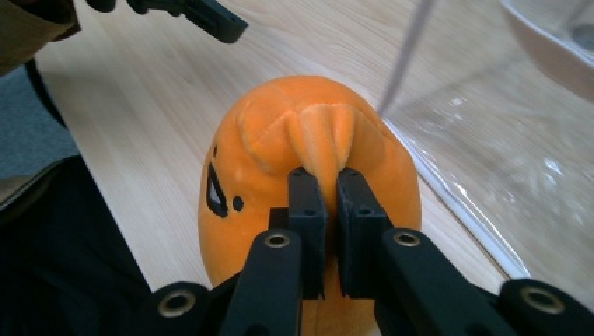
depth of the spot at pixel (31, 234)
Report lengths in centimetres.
31.8 centimetres
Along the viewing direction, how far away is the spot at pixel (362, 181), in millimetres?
92 millimetres
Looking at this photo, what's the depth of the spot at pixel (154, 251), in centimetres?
23.7 centimetres
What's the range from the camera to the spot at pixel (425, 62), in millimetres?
330 millimetres
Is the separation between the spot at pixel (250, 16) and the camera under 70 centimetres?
yes
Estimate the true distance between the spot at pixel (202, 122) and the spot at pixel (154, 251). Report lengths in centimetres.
12.6 centimetres
